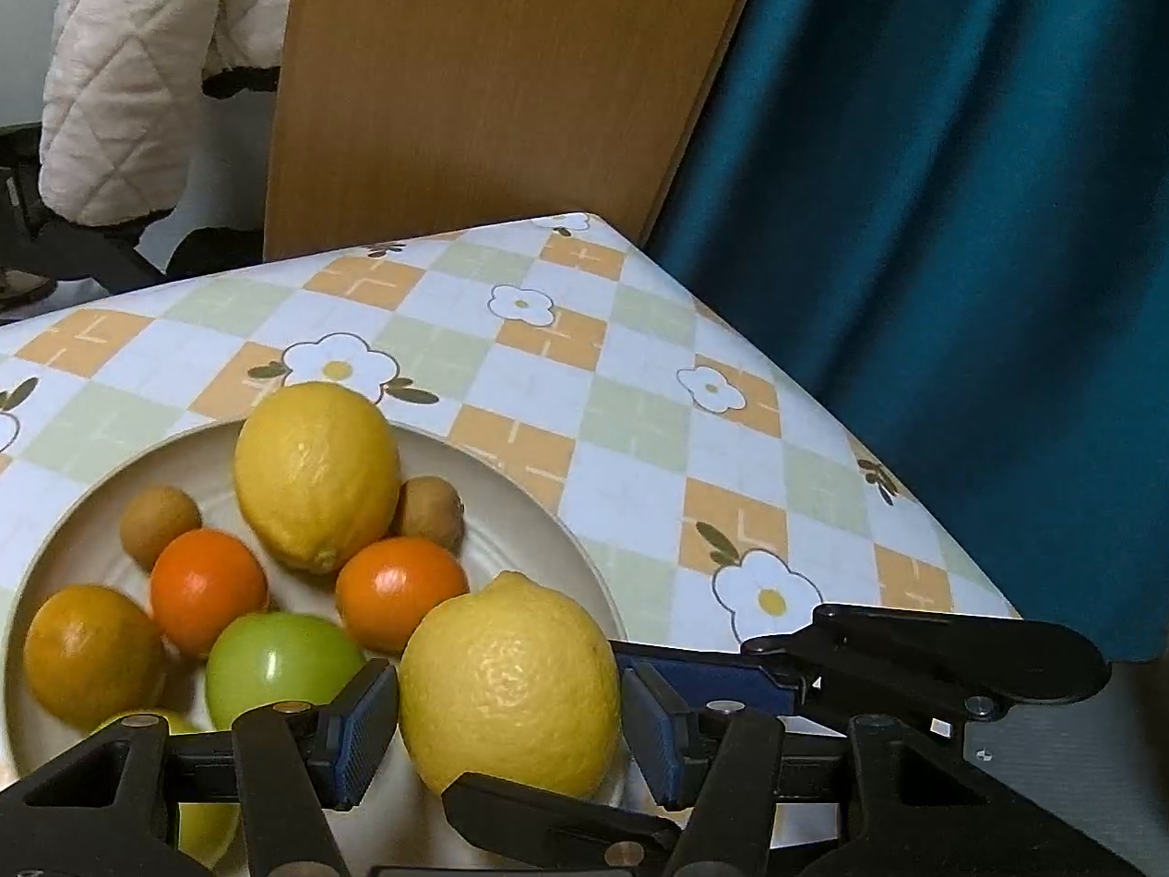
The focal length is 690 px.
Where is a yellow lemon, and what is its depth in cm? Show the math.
Pixel: (315, 453)
Edge pixels: (249, 523), (386, 421)
Size in pixels = √((386 − 249)² + (523 − 421)²) = 171 px
Real size ≈ 5.5 cm
Distance = focal length × real size ÷ size in pixels = 690 × 5.5 ÷ 171 = 22.2 cm
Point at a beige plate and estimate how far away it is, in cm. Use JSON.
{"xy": [401, 824], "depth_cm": 18.6}
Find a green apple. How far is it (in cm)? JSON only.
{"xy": [263, 657], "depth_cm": 16.2}
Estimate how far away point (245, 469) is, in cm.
20.4
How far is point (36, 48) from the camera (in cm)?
74.0
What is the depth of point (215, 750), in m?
0.097
